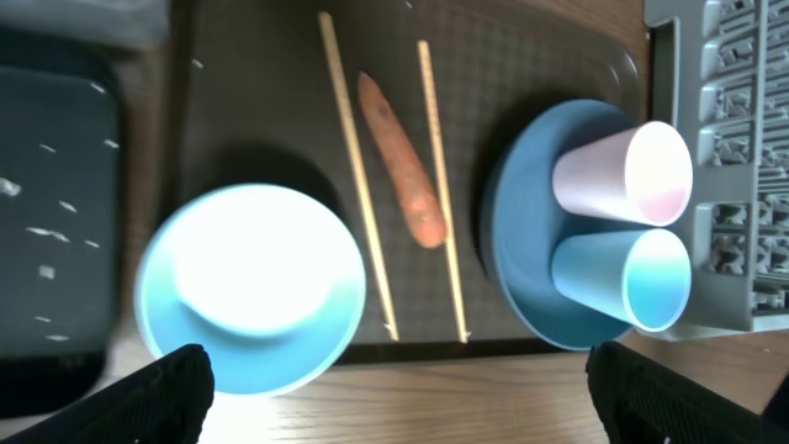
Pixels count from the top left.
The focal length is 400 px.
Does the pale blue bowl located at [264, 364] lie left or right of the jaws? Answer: left
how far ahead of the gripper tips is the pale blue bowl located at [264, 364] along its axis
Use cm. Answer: 10.7cm
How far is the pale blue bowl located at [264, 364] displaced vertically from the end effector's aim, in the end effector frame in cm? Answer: 11.0cm down
